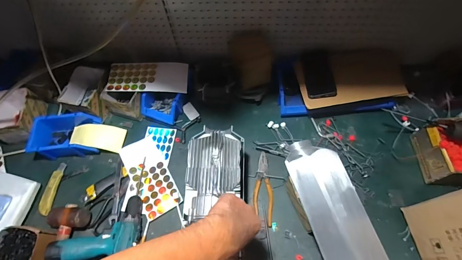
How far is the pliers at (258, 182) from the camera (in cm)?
70.7
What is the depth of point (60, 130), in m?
0.737
